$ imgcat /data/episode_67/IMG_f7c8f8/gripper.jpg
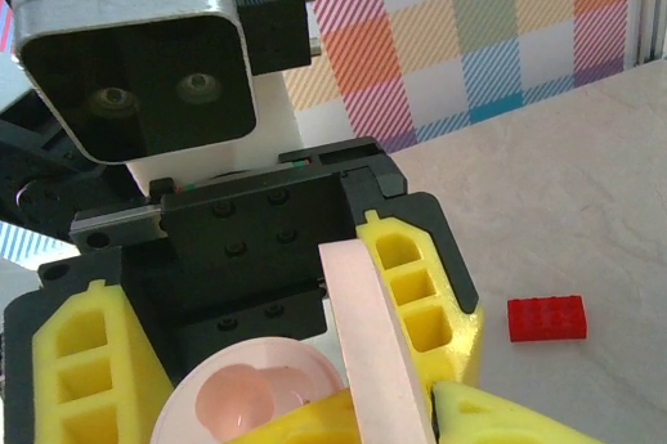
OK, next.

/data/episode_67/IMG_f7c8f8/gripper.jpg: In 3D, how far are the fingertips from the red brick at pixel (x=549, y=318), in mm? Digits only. 357
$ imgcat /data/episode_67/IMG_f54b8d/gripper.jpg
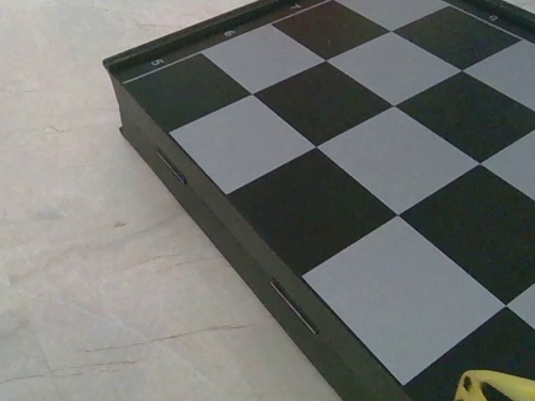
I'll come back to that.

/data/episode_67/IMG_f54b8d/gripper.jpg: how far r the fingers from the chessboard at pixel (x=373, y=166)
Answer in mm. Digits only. 110
